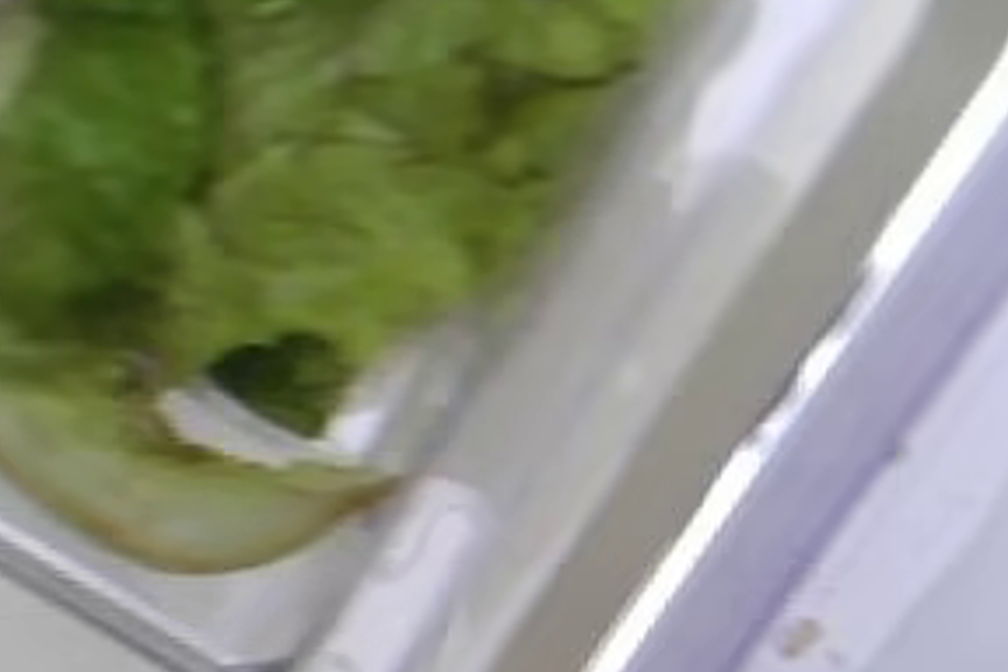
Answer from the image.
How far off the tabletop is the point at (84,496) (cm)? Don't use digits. five centimetres
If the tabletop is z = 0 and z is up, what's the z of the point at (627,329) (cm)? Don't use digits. zero centimetres
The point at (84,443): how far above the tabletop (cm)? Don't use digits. four centimetres
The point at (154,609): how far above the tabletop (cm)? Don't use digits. five centimetres
